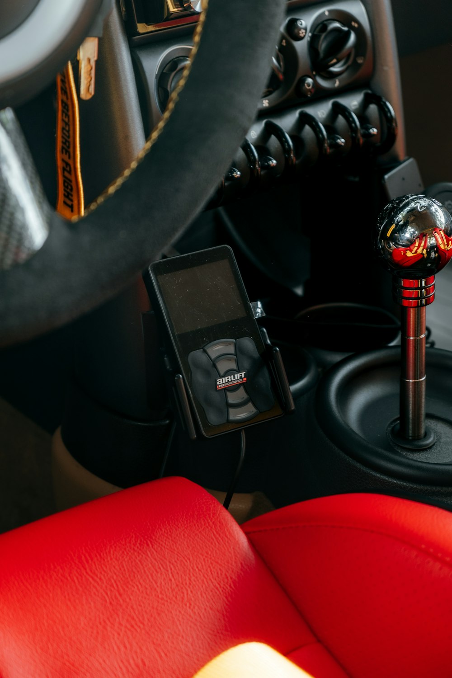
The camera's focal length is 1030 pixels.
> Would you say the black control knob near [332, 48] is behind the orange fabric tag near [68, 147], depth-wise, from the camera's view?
Yes.
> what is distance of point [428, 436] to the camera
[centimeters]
82.1 centimeters.
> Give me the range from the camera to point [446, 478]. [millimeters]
744 millimeters.
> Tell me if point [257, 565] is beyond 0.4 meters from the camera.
Yes.
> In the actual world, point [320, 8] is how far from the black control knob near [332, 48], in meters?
0.033 meters.
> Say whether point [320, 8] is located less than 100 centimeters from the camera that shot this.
Yes.
